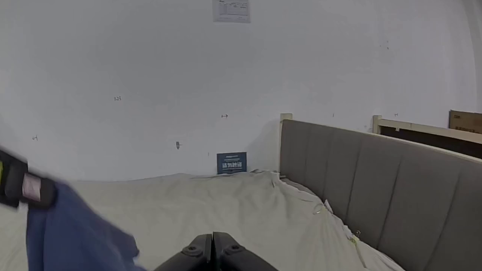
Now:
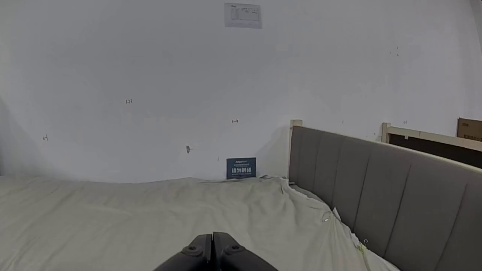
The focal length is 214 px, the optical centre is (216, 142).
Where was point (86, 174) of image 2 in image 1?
[76, 173]
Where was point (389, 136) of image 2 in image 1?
[380, 128]
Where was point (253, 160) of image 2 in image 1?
[244, 154]
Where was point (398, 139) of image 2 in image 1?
[390, 131]
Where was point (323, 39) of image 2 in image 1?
[312, 32]
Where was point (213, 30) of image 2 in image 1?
[201, 25]
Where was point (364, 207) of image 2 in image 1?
[355, 199]
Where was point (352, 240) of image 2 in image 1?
[345, 232]
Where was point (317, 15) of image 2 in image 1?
[306, 9]
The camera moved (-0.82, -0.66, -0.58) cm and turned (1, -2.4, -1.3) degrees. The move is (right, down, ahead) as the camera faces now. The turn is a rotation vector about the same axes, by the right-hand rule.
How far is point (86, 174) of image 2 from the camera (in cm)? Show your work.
Match in image 1: (76, 173)
Lens distortion: too large to triangulate
Depth ≈ 119.0 cm
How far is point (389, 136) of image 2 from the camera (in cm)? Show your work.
Match in image 1: (380, 128)
Lens distortion: too large to triangulate
Depth ≈ 127.9 cm
